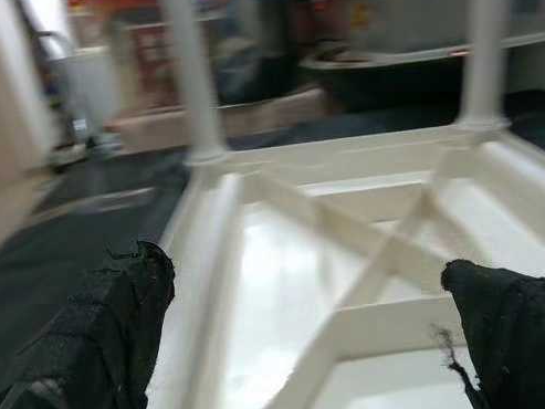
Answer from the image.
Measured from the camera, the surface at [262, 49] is 101.4 centimetres away.
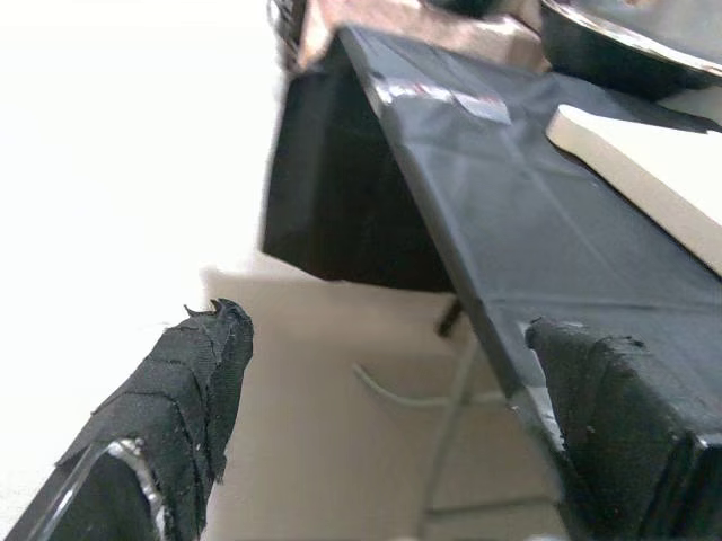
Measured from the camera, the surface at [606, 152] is 50.0 centimetres away.
